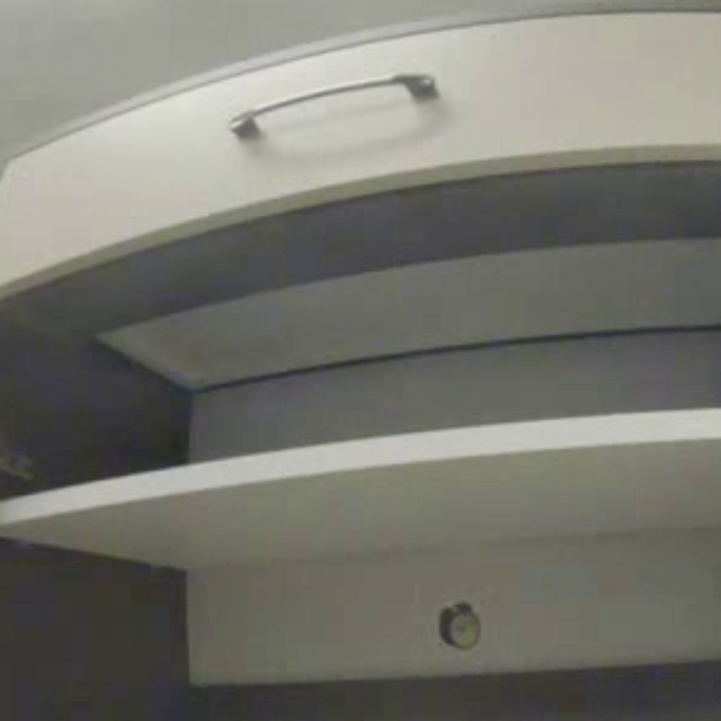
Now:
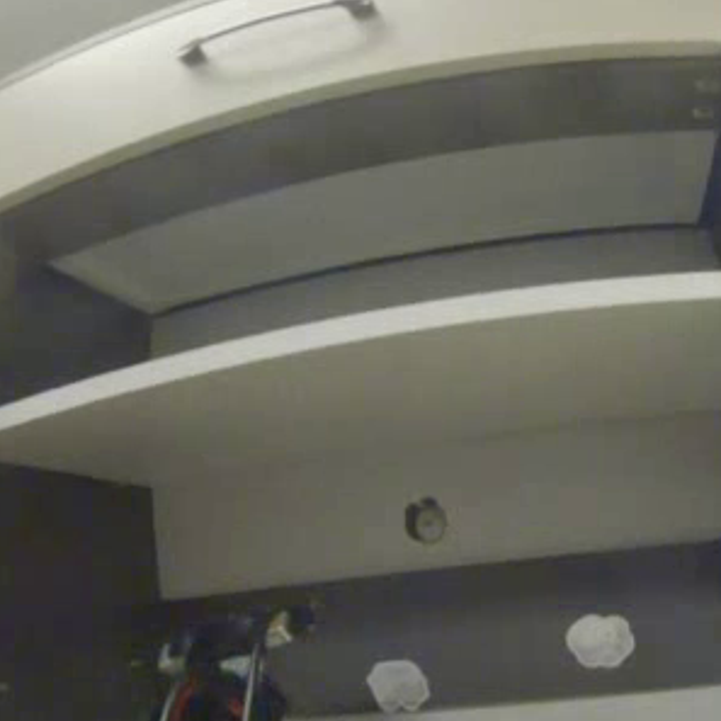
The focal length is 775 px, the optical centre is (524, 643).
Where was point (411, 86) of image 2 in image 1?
[470, 180]
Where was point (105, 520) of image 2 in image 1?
[139, 606]
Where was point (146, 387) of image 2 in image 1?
[190, 490]
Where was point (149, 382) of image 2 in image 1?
[193, 485]
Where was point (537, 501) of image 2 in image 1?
[574, 609]
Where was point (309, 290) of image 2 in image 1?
[353, 378]
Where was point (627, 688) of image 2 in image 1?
out of view
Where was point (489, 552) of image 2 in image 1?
[523, 658]
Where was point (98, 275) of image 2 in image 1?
[142, 350]
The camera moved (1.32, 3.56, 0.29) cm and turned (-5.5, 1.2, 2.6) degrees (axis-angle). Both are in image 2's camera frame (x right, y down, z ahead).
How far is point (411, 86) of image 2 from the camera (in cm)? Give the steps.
Same point in image 1: (470, 180)
Lens distortion: too large to triangulate
Estimated depth ≈ 30.3 cm
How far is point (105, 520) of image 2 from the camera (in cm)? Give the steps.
Same point in image 1: (139, 606)
Lens distortion: too large to triangulate
Estimated depth ≈ 54.5 cm
